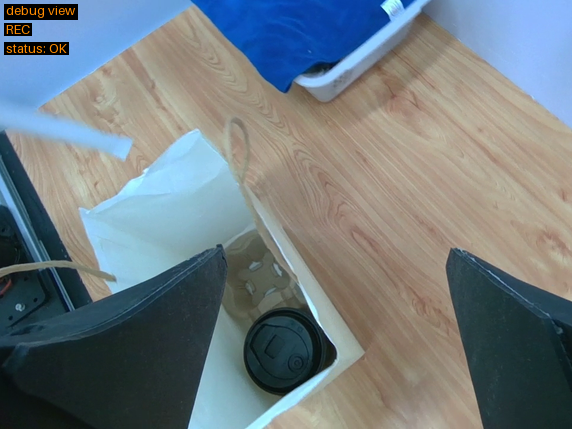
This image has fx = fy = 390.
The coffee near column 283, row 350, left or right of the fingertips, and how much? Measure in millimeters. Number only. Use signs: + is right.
-55
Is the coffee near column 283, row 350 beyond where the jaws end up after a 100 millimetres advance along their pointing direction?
No
